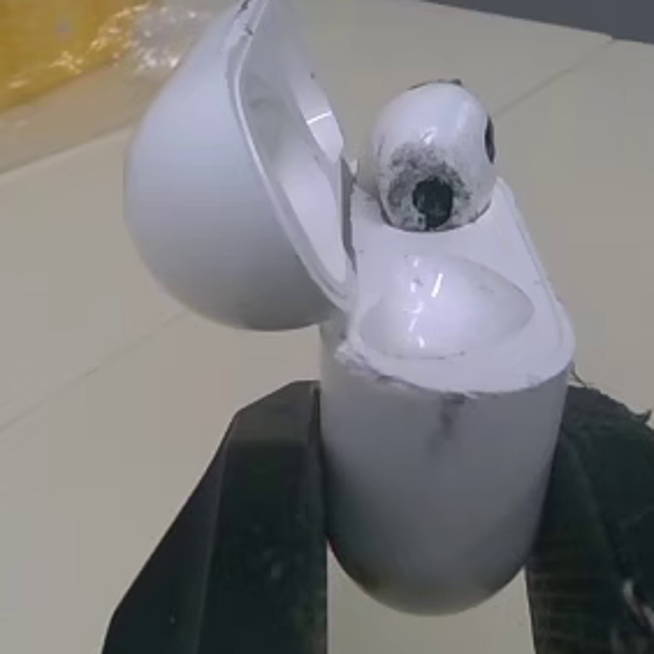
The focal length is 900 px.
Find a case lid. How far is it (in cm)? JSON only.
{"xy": [240, 177], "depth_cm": 6.5}
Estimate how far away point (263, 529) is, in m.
0.07
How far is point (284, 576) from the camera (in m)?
0.06
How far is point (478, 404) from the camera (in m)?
0.07
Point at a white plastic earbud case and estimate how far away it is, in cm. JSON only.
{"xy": [446, 330], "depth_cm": 6.9}
